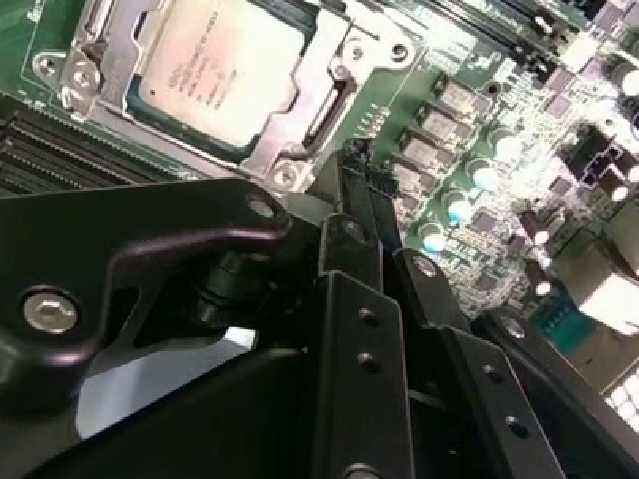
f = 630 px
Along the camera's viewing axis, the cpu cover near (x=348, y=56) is 185 millimetres out.
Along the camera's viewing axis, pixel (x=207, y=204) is 103 millimetres out.
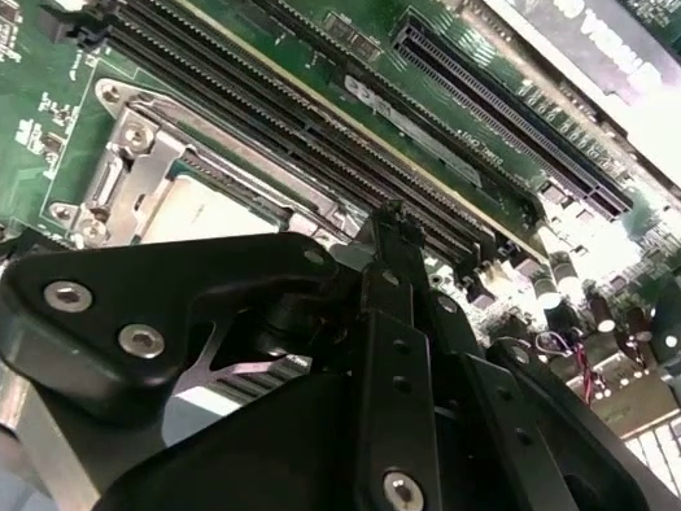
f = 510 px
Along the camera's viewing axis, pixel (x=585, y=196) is 154 millimetres out.
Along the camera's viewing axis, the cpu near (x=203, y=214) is 174 millimetres out.
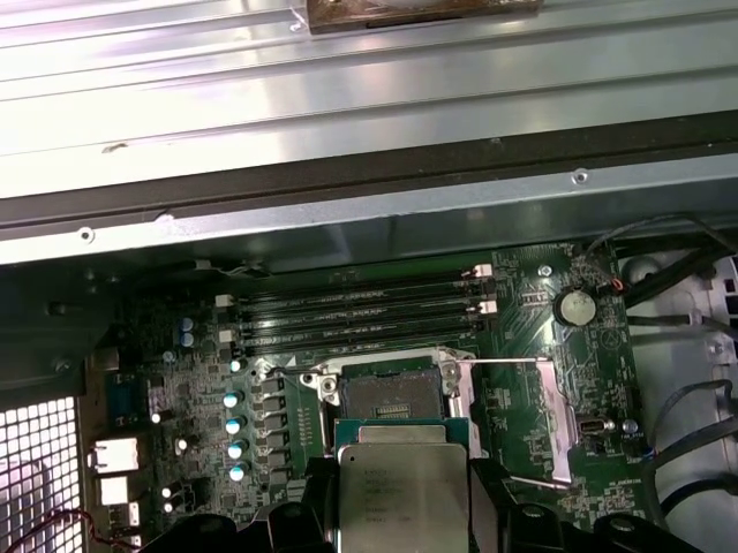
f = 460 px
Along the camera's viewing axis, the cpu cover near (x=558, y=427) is 256 millimetres out.
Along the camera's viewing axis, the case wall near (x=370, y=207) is 125 millimetres out.
